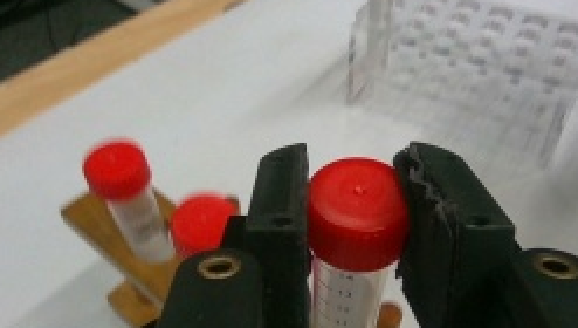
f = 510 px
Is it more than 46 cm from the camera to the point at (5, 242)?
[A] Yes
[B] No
[B] No

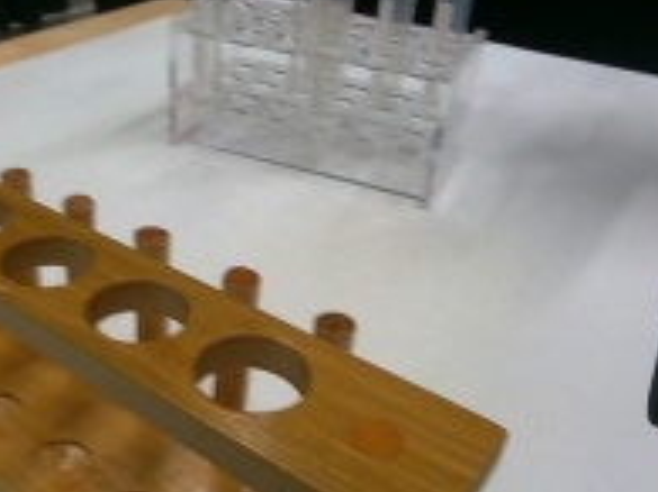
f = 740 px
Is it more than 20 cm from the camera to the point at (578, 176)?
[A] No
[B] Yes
[B] Yes

